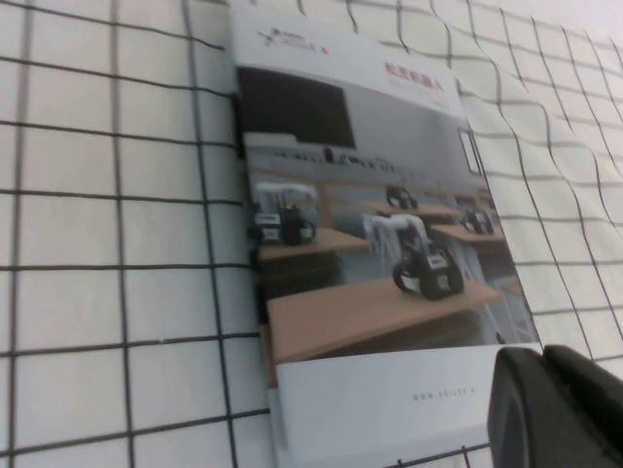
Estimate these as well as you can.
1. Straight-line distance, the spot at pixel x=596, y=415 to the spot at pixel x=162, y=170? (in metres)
Straight line: 0.322 meters.
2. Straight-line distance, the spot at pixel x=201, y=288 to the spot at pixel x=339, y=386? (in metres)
Straight line: 0.099 meters.
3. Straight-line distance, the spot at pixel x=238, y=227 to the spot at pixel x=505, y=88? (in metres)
Straight line: 0.379 meters.
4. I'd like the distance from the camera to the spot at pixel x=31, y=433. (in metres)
Depth: 0.276 meters.
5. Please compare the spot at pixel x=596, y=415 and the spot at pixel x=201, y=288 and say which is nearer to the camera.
The spot at pixel x=596, y=415 is nearer the lens.
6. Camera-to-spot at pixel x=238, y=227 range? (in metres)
0.382 meters or so.
